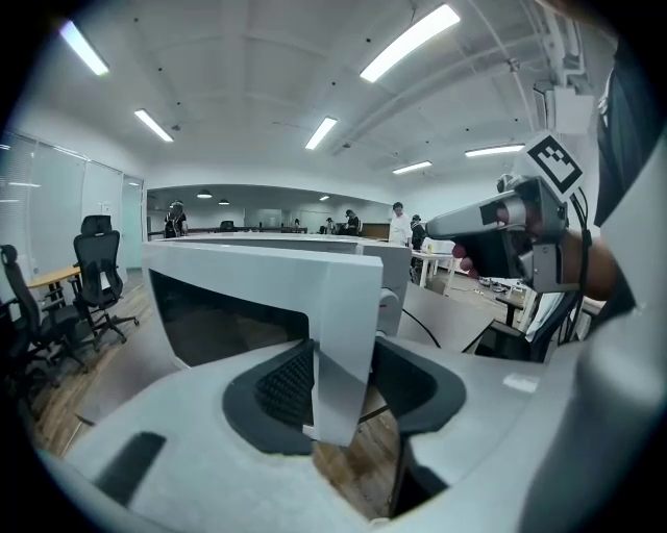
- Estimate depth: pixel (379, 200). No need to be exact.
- 5.7 m
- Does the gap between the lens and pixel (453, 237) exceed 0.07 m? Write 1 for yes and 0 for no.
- 1
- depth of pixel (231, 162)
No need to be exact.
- 3.2 m
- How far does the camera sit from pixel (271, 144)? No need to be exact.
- 3.5 m
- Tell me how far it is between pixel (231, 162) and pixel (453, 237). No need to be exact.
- 4.9 m
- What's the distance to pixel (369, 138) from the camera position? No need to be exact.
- 3.4 m
